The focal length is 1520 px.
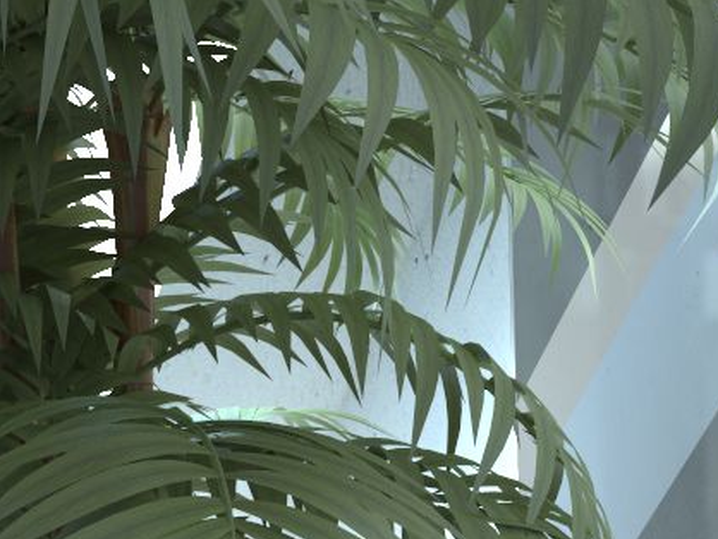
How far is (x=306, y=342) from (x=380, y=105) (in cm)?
39

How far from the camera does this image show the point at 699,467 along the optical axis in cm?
197

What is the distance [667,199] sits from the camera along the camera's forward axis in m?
2.00

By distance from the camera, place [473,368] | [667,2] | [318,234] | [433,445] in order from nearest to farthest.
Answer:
[667,2], [318,234], [473,368], [433,445]

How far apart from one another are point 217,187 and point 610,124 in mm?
1286

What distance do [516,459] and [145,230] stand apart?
4.87 ft

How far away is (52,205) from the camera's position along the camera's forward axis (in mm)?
842

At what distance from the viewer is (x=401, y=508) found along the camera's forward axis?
0.53m

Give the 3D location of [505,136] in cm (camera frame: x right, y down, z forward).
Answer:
(7, -6, 69)

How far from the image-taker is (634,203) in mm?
2042

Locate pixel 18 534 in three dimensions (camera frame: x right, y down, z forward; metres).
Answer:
(-0.11, 0.08, 0.47)

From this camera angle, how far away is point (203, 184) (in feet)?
2.23

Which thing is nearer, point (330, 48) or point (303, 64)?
point (330, 48)

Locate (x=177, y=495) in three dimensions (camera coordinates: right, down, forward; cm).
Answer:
(-8, 10, 69)

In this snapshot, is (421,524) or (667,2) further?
(667,2)

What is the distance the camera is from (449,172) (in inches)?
20.3

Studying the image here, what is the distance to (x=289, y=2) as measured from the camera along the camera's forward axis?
546 mm

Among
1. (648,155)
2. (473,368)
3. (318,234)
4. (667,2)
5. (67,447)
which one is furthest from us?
(648,155)

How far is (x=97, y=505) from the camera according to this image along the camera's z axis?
474 millimetres

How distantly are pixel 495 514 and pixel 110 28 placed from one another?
0.97ft

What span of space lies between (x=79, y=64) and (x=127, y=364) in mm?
168

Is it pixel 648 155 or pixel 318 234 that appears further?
pixel 648 155

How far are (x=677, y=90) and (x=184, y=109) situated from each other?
0.40 meters
